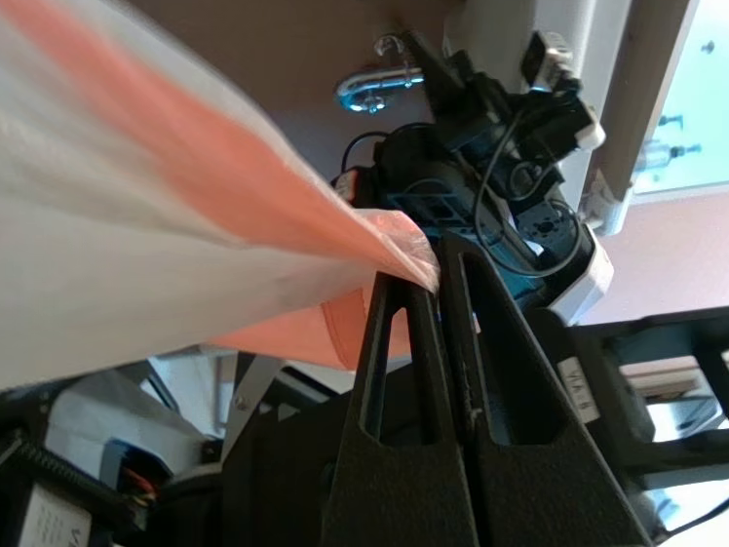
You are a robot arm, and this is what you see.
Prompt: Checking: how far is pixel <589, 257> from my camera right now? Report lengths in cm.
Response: Looks like 74.8 cm.

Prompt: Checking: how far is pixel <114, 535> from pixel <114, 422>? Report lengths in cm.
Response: Just about 10.8 cm.

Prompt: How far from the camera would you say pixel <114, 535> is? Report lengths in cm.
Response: Maybe 54.5 cm.

